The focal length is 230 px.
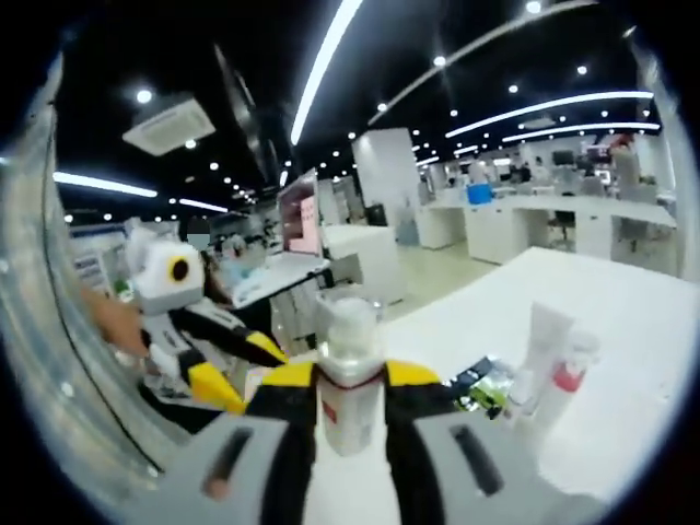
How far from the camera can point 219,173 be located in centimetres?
425.8

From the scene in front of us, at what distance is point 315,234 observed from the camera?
1.906 ft

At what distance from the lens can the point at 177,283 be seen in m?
0.172

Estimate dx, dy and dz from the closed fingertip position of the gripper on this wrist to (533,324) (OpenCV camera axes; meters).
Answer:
(0.188, 0.014, 0.056)

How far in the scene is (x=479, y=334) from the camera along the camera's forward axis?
0.424 metres

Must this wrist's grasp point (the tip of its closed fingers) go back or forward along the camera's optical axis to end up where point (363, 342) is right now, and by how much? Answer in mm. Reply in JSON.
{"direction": "back", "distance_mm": 35}

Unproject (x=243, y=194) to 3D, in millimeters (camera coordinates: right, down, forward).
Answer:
(-2476, -1545, 4723)

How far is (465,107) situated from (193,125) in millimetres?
4778

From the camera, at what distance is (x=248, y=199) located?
4.707m

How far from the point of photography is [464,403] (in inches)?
10.65

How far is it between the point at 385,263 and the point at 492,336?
171.0 cm

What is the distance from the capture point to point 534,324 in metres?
0.182

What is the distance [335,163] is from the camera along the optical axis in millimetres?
5217

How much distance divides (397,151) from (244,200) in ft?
11.587

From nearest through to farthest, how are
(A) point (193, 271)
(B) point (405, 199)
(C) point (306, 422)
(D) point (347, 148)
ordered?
(C) point (306, 422)
(A) point (193, 271)
(B) point (405, 199)
(D) point (347, 148)

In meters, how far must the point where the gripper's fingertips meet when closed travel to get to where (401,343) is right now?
0.391

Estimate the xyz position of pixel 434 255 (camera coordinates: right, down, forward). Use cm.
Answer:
(129.2, -8.6, 335.7)

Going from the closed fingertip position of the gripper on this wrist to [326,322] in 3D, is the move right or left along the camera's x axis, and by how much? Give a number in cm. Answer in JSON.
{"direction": "left", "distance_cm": 2.1}

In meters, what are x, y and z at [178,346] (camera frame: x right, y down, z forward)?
(-0.142, 0.071, 0.140)

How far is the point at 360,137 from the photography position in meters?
4.356

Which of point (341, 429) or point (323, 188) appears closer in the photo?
point (341, 429)

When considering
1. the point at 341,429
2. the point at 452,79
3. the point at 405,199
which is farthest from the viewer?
the point at 405,199

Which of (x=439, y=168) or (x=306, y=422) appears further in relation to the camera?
(x=439, y=168)

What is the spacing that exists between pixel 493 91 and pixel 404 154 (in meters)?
2.386

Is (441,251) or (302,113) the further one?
(441,251)

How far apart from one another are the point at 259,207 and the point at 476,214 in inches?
167.13

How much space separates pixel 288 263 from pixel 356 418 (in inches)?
23.86
